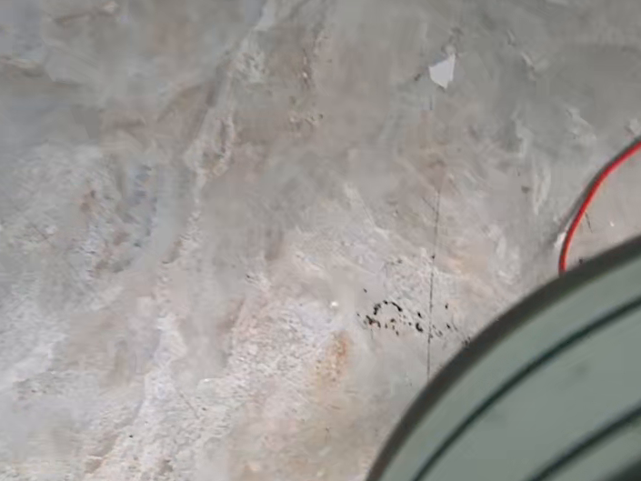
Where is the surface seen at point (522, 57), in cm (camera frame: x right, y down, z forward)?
(12.1, -10.0, 36.7)

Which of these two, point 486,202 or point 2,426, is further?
point 486,202

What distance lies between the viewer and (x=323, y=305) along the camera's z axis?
325mm

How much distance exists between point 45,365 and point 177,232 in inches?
3.55

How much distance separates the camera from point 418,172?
34.6cm

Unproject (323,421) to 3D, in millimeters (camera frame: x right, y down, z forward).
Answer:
(2, 88, 309)

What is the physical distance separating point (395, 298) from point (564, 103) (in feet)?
0.497

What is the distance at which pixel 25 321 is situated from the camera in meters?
0.315

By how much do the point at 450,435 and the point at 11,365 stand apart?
29.8 cm

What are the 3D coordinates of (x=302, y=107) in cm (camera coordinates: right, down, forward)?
(-0.9, -6.8, 35.2)

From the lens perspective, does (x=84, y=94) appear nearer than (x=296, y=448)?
No

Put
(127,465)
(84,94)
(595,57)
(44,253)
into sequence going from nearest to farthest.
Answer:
(127,465), (44,253), (84,94), (595,57)

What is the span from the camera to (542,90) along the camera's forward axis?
0.363 m

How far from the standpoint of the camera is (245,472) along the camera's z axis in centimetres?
30.2

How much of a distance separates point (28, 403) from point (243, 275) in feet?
0.395

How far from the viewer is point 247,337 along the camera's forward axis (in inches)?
12.53

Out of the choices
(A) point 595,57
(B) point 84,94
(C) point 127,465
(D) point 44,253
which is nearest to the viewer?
(C) point 127,465

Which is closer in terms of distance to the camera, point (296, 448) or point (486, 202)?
point (296, 448)

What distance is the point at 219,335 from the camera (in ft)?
1.043

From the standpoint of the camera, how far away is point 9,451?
299 mm

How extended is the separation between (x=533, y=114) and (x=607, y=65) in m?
0.057

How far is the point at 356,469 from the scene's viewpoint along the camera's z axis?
0.998 feet

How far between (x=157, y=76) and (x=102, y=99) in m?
0.032
